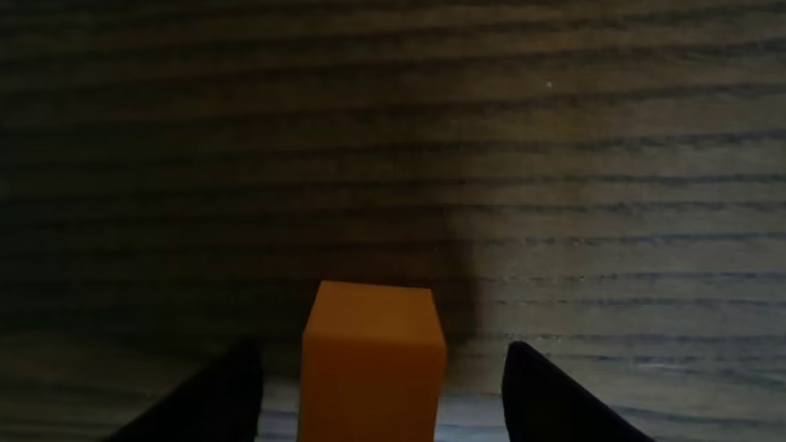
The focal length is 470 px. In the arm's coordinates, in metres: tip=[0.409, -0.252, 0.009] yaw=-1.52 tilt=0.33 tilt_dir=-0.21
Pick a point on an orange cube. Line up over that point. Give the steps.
Orange cube: pixel (372, 383)
Spot straight below the gripper: (378, 369)
Offset right in the image ≈ -0.001 m
Offset up in the image ≈ 0.006 m (measured parallel to the ground, though from here the point appears below the landing spot)
Image right, in the arm's axes = (cos(yaw), sin(yaw)) = (cos(-1.52), sin(-1.52)) = (0.051, -0.999)
Image up, in the arm's axes = (-sin(yaw), cos(yaw)) = (0.999, 0.051)
Move = offset right * image right + offset up * image up = -0.001 * (0.051, -0.999) + 0.006 * (0.999, 0.051) = (0.006, 0.001) m
New position = tip + move = (0.409, -0.252) + (0.006, 0.001) = (0.415, -0.251) m
Distance to move = sqrt(0.006^2 + 0.001^2) = 0.006 m
Lined up before the move (within 0.02 m)? 0.006 < 0.02, so yes
